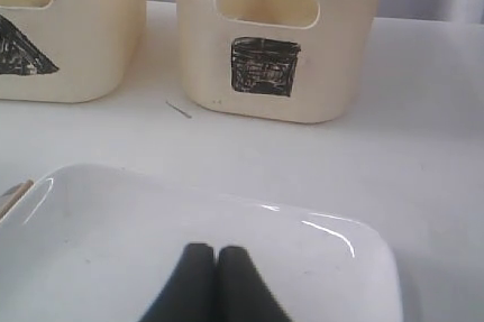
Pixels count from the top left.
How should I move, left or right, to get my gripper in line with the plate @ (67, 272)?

Left

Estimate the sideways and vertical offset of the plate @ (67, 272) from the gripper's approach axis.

Left: 9.1 cm and down: 13.4 cm

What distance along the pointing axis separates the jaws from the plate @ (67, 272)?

20.2 cm

